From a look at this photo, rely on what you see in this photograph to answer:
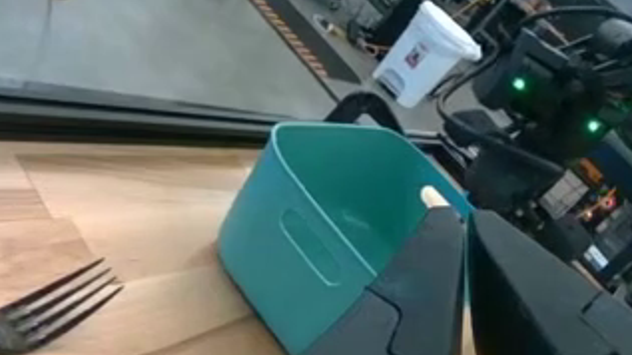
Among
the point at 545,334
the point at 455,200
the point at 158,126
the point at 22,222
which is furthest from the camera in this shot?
the point at 455,200

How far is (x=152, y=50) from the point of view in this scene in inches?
103.24

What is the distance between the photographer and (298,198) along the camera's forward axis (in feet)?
1.11

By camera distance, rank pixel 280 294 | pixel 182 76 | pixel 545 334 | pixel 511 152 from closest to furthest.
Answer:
pixel 545 334
pixel 280 294
pixel 511 152
pixel 182 76

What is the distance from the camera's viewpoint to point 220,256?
15.32 inches

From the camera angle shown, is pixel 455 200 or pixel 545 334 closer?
pixel 545 334

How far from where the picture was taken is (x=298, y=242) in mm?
345

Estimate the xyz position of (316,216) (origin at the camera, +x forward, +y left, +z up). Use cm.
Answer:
(33.4, -0.1, -1.9)

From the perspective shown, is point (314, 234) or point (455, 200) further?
point (455, 200)

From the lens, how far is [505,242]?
8.9cm

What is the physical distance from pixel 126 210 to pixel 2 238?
73 mm

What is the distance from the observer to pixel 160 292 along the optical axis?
34.1cm

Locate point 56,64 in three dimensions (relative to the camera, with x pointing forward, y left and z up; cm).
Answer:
(214.0, 80.8, 36.0)

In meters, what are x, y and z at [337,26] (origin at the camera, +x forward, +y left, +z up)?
(4.546, -0.163, 1.069)

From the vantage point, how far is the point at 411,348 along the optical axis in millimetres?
62

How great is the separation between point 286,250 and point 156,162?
0.401 feet

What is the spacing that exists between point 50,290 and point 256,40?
10.574 feet

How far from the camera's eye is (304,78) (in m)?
3.46

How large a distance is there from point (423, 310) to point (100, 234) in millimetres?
300

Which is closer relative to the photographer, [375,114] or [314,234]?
[314,234]

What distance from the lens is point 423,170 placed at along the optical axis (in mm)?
490

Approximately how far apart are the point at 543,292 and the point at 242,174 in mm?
411

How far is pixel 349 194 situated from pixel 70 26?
2148 millimetres
